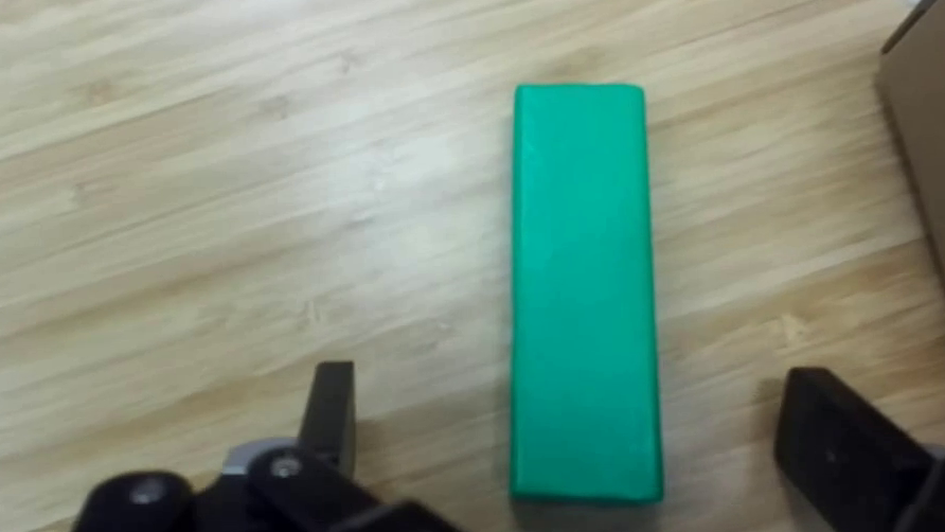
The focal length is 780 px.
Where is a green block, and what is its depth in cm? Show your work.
Location: (586, 293)
Edge pixels: (586, 84), (586, 501)
Size in pixels = 501 - 84 = 417 px
True size: about 8.9 cm
Distance = focal length * true size / size in pixels = 780 * 8.9 / 417 = 16.6 cm
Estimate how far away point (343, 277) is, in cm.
18.2
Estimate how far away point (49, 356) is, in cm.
18.0
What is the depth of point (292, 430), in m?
0.173
